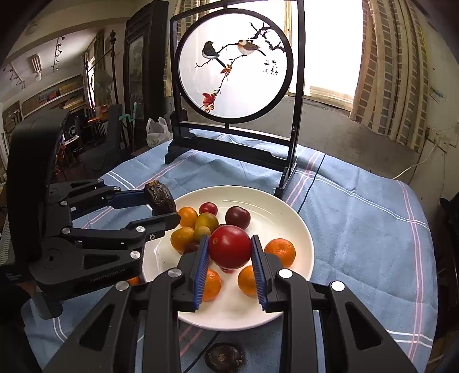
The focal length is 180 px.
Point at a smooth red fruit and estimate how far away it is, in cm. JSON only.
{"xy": [230, 245], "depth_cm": 10.5}
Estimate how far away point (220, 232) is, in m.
0.111
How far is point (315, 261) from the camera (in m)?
0.246
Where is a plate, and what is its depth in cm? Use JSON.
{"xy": [231, 311], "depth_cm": 18.6}
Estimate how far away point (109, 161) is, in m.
1.602
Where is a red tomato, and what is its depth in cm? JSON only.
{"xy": [206, 207], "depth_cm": 30.0}
